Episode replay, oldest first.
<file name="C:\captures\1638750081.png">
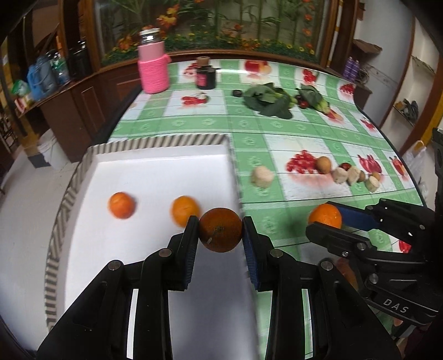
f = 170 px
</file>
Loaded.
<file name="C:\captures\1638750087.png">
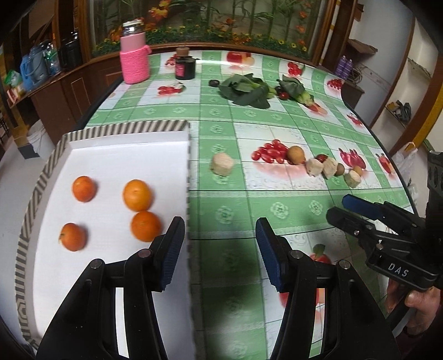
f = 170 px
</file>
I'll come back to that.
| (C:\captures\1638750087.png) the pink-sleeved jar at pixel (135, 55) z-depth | 0.31 metres |
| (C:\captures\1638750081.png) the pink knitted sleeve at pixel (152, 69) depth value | 0.34 metres |
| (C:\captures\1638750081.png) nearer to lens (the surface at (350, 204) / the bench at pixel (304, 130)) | the surface at (350, 204) |
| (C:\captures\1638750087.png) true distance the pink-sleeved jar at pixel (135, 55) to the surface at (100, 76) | 0.99 metres |
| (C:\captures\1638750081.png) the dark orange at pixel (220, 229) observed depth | 0.11 metres |
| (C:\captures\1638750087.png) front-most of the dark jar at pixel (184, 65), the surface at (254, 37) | the dark jar at pixel (184, 65) |
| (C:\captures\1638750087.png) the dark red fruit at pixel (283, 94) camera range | 0.37 metres |
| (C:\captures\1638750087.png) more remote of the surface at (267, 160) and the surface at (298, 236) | the surface at (267, 160) |
